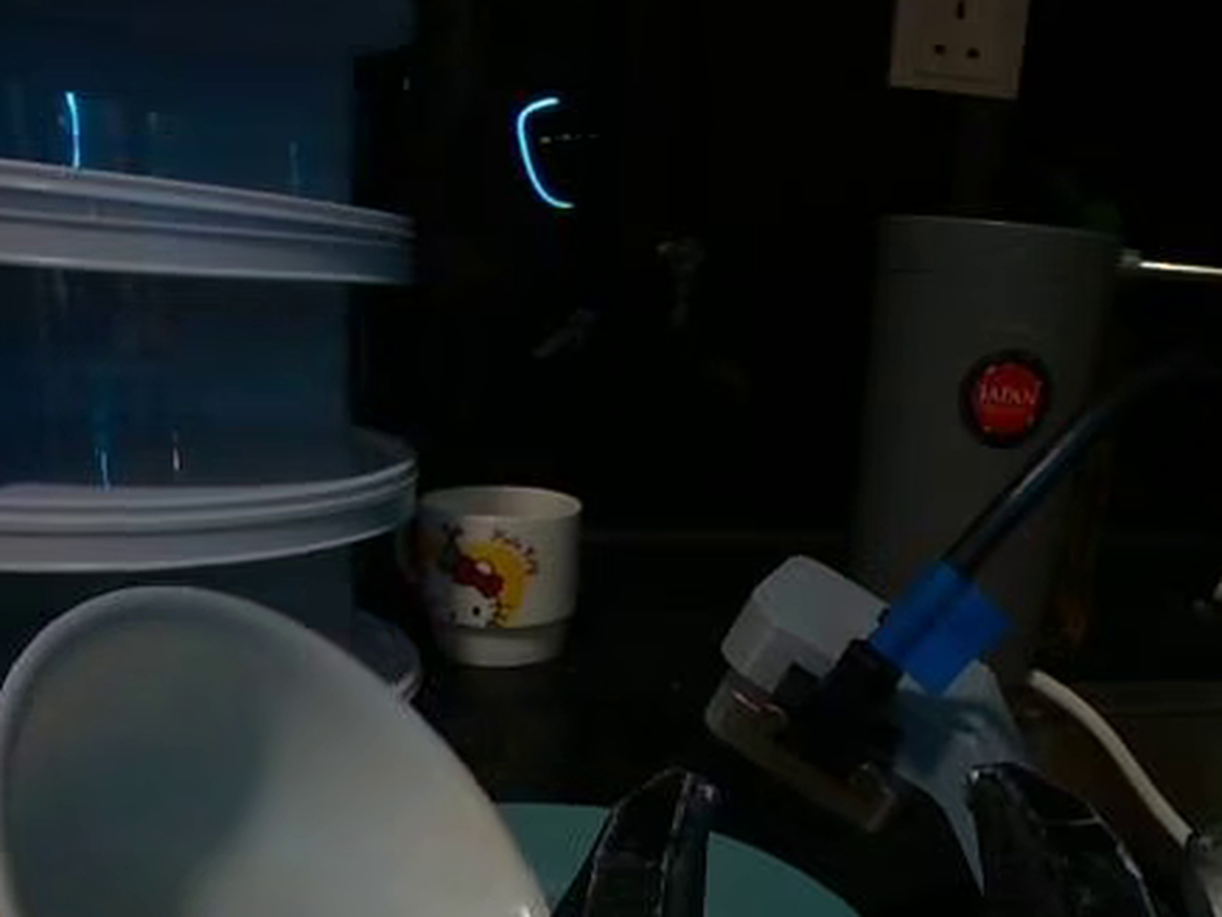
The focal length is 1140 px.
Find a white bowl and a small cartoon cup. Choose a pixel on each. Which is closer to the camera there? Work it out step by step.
White bowl: pixel (214, 809), depth ≈ 27.2 cm
Small cartoon cup: pixel (494, 551), depth ≈ 57.0 cm
Depths: 27.2 < 57.0
Closer: white bowl
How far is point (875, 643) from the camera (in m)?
0.189
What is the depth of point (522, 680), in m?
0.582
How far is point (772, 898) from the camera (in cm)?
37.3
